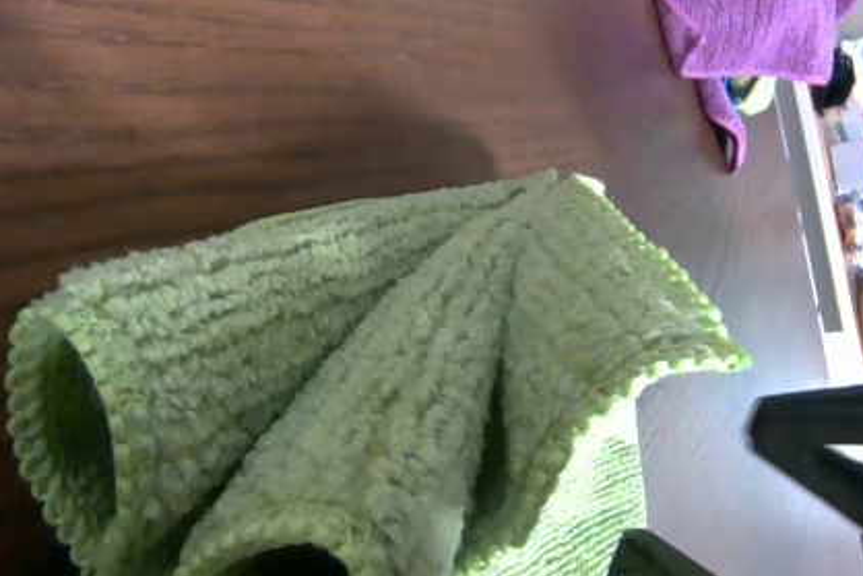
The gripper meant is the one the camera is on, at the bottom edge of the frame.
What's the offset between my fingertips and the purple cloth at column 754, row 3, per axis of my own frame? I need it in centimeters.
Right 22 cm, up 7 cm, forward 35 cm.
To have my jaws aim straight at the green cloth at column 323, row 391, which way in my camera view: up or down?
Up.
